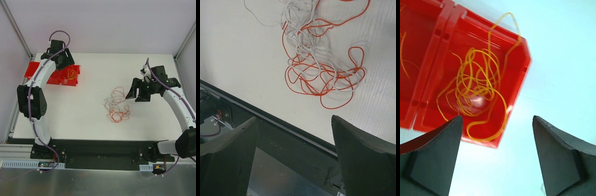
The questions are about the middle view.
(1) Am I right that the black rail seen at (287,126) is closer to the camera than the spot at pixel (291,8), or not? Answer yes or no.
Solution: No.
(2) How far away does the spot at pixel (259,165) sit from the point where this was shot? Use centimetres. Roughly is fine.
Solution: 59 cm.
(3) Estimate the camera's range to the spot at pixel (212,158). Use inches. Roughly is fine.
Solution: 3 in.
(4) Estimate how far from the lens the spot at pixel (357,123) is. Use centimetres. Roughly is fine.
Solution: 31 cm.
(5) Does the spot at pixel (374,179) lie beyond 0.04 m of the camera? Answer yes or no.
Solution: Yes.
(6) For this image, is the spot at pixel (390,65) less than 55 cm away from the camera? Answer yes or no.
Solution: Yes.
